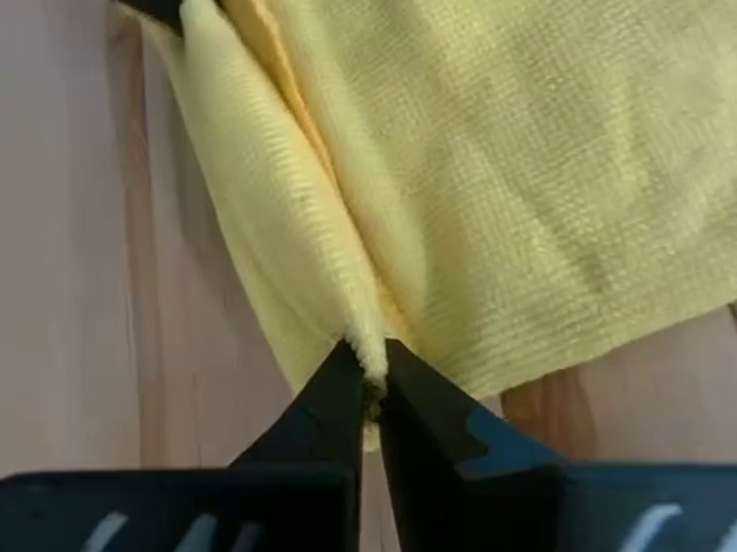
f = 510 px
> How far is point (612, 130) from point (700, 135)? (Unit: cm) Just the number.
1.7
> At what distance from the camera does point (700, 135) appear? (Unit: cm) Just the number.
11.4
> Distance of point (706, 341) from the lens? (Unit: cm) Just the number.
11.8
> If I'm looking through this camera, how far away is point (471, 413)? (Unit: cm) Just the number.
7.3
